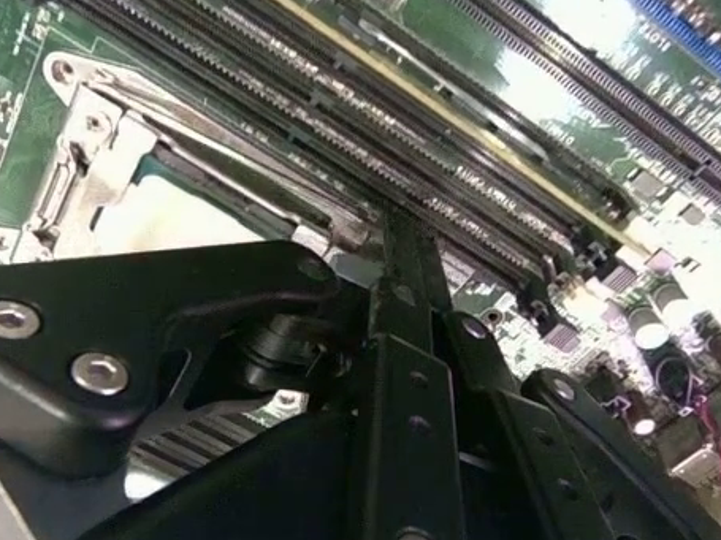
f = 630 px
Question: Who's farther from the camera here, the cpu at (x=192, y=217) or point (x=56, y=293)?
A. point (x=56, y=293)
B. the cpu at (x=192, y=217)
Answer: B

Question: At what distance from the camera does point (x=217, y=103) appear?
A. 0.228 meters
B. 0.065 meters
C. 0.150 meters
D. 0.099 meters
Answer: C

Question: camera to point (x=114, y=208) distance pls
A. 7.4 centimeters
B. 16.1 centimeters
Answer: B

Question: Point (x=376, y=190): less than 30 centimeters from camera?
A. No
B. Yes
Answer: B

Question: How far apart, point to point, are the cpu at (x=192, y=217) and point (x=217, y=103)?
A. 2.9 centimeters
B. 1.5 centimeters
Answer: A

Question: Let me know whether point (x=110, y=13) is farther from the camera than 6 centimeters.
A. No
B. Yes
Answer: B

